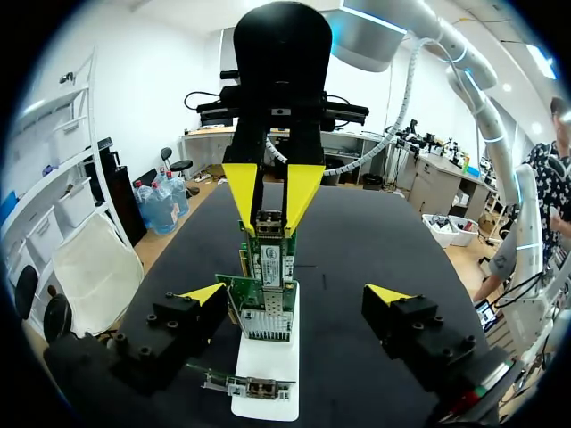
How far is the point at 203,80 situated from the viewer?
2.271 meters

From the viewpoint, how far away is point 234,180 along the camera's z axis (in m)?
0.125

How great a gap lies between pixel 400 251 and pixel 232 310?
0.375 meters

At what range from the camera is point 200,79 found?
2.181m

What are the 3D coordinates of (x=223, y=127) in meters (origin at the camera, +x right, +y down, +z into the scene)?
(-1.118, -1.441, 2.575)

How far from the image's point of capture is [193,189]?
2.228 metres

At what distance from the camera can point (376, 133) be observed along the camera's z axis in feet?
8.039

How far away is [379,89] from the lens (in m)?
2.135

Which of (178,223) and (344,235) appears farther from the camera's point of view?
(178,223)

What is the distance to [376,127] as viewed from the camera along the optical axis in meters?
2.448

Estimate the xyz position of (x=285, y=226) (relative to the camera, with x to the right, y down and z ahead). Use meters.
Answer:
(-0.005, 0.005, 0.113)

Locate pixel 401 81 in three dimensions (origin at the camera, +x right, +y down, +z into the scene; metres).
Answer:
(1.658, -2.120, 1.978)

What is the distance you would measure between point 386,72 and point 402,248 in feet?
9.843

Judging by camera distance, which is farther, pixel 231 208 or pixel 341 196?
pixel 341 196

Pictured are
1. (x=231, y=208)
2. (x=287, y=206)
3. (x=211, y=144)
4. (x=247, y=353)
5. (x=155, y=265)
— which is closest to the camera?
(x=287, y=206)

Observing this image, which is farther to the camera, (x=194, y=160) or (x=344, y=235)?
(x=194, y=160)

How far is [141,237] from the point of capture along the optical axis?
1.402 m

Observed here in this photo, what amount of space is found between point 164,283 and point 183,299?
28.5 cm

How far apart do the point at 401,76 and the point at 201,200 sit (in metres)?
3.438

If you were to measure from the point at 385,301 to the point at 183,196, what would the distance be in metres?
2.029

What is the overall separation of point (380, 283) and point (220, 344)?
0.289 metres

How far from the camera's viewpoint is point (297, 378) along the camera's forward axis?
170 millimetres

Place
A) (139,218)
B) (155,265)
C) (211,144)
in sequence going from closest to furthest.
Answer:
(155,265)
(139,218)
(211,144)
